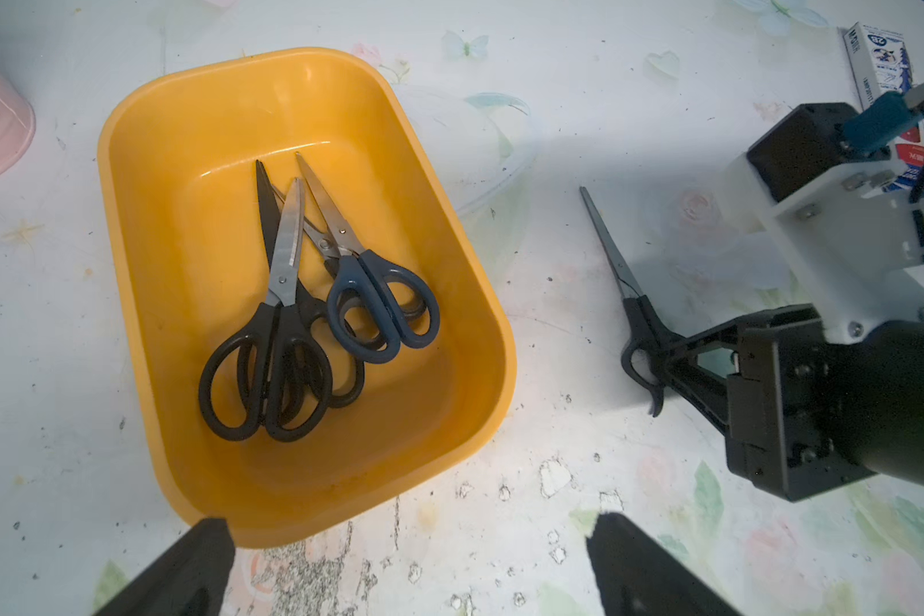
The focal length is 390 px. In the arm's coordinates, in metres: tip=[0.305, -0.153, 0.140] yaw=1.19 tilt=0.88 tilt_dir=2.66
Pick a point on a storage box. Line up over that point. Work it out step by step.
Storage box: at (206, 130)
Where the gripper would land: (391, 495)
Gap right in the image ≈ -0.123 m
Gap up in the image ≈ 0.201 m
Image right, in the arm's axes = (cos(yaw), sin(yaw)) = (cos(1.19), sin(1.19)) = (0.372, 0.928)
Image up, in the arm's axes = (-sin(yaw), cos(yaw)) = (-0.928, 0.372)
Move = gap right · image right + gap up · image up = -0.123 · (0.372, 0.928) + 0.201 · (-0.928, 0.372) = (-0.232, -0.039) m
Goal = tip + move = (0.305, -0.153) + (-0.232, -0.039) = (0.073, -0.192) m
Length of the move = √((-0.232)² + (-0.039)²) = 0.235 m
Lined up before the move (within 0.02 m)? 0.235 ≥ 0.02, so no
